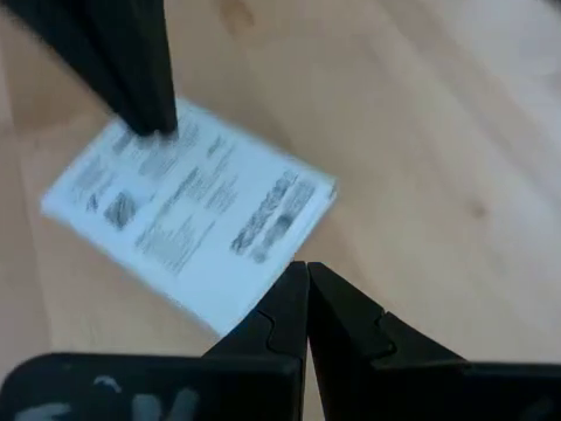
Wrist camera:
Q: Is the spot at (x=372, y=135) nearer to the camera than the packet @ (x=194, y=216), or the other way round?
A: the packet @ (x=194, y=216)
Q: Is the spot at (x=254, y=219) nearer to the camera than the spot at (x=246, y=28), or the other way round?
A: the spot at (x=254, y=219)
Q: Is the spot at (x=526, y=176) nearer to the camera than the spot at (x=151, y=94), or the other way round?
A: the spot at (x=151, y=94)
Q: Is the spot at (x=387, y=173) nearer to the camera than the spot at (x=510, y=33), or the other way round?
A: the spot at (x=387, y=173)
